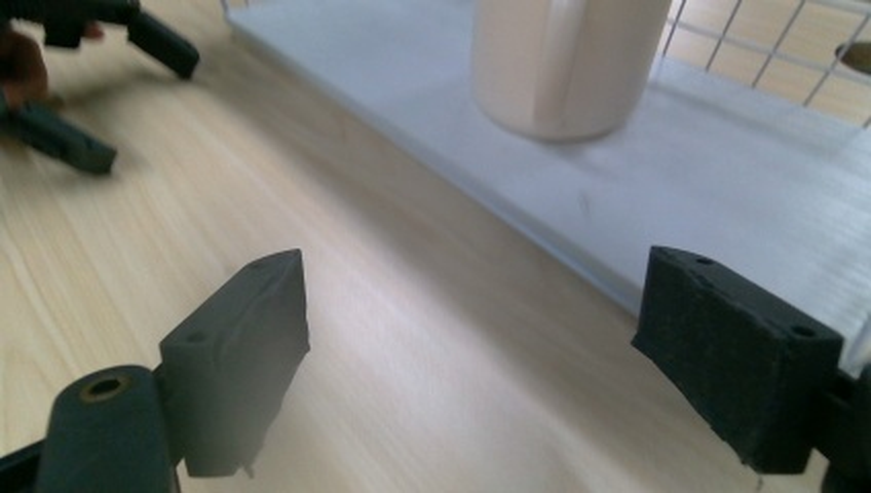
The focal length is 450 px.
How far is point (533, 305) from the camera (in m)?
0.173
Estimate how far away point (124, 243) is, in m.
0.201
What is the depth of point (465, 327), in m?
0.167
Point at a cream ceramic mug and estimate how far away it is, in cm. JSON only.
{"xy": [563, 52], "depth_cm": 17.5}
